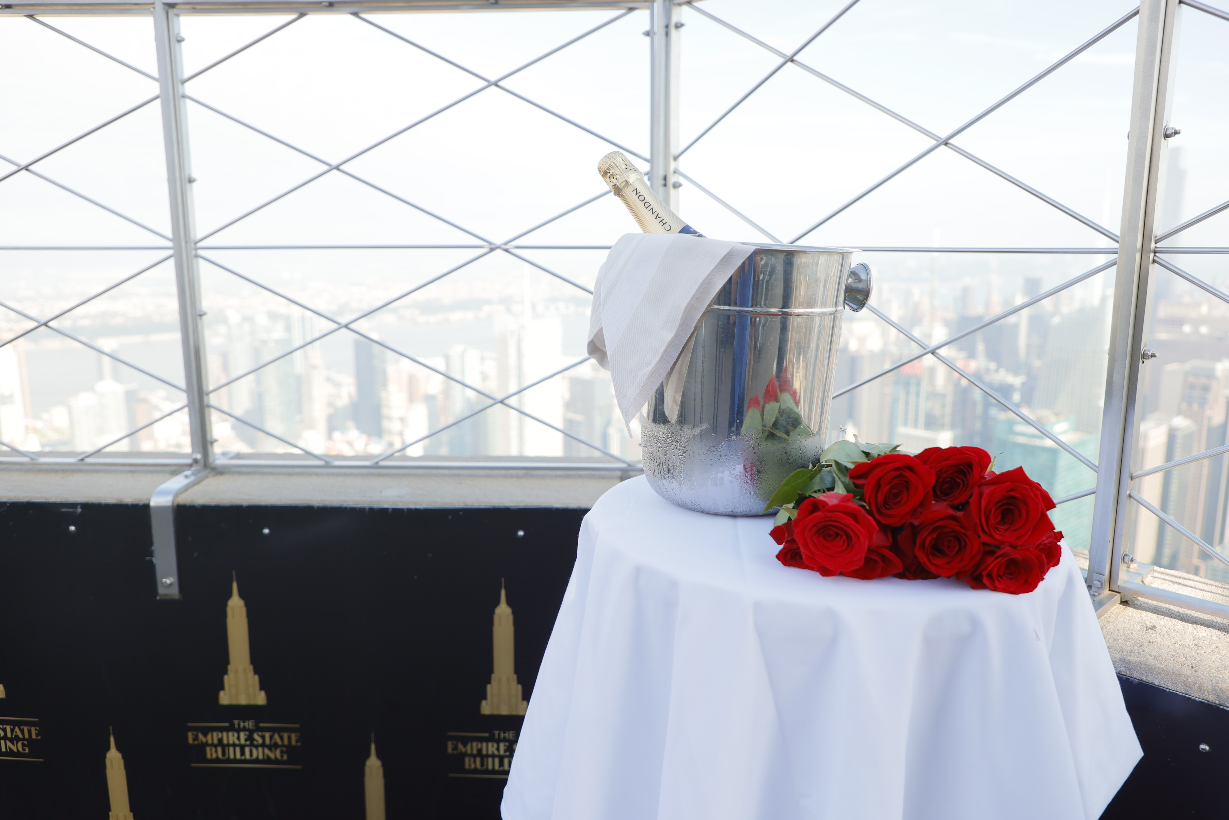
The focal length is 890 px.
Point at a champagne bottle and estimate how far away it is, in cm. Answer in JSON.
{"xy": [640, 197], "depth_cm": 78.2}
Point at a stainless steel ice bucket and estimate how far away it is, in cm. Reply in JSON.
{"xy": [753, 380], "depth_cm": 69.7}
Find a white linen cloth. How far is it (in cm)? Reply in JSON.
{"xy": [654, 305], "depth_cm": 69.7}
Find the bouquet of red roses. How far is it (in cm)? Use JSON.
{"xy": [917, 518], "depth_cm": 63.1}
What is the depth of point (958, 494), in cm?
63.8
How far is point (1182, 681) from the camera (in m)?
0.930
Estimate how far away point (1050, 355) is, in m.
1.125
